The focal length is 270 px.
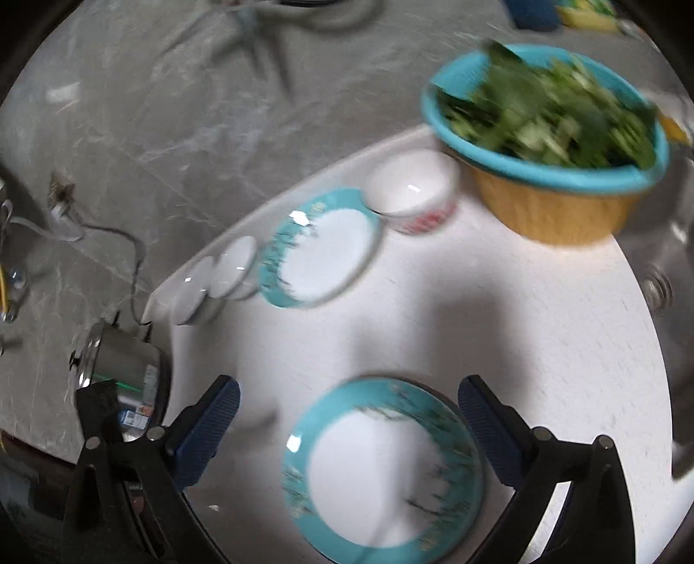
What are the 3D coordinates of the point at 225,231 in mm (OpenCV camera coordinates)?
(-221, -126, 436)

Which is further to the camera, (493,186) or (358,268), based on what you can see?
(358,268)

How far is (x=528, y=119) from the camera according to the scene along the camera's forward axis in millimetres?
112

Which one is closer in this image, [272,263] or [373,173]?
[373,173]

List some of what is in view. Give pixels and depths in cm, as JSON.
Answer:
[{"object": "basin", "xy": [559, 173], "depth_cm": 11.1}, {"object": "teal plate", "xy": [382, 473], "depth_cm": 19.0}]

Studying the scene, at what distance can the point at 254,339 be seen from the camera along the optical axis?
1.131 ft

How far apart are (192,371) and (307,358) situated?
27.4cm

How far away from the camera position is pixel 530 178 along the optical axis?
4.98 inches

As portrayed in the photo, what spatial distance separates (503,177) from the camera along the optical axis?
0.146 m

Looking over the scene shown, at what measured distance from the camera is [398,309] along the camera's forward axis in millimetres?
254

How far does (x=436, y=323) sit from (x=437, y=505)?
0.156 m

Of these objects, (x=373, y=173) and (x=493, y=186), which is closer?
(x=493, y=186)

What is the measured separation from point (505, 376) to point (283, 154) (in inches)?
14.14

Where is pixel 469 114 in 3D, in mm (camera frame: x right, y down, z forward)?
(105, -161, 171)

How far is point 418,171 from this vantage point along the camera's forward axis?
10.71 inches

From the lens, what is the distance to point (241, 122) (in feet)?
0.872

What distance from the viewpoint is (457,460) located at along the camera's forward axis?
0.538 feet

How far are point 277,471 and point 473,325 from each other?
0.246 metres
